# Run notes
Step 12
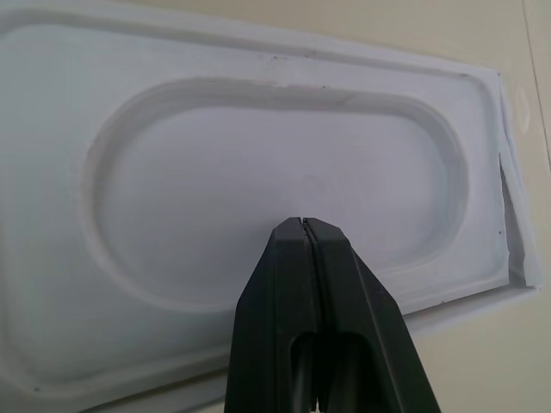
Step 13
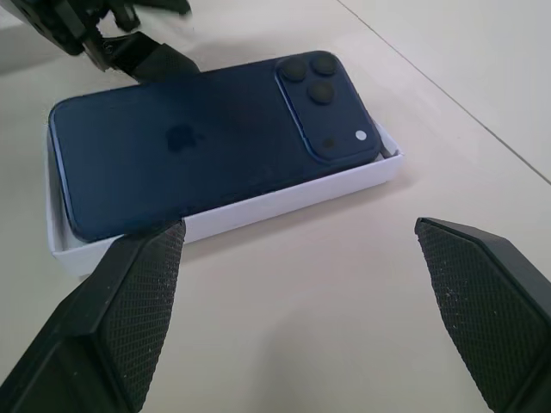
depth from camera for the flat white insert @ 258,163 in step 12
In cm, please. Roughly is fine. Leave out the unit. 10
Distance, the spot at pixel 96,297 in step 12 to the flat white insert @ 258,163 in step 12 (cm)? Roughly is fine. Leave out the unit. 5
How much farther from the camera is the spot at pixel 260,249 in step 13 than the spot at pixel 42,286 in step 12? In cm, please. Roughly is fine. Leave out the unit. 10
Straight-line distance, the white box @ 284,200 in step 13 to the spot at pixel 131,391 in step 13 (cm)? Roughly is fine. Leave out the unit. 12
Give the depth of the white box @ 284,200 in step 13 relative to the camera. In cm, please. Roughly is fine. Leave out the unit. 17
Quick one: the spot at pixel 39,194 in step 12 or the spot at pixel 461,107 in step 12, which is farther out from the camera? spot at pixel 461,107 in step 12
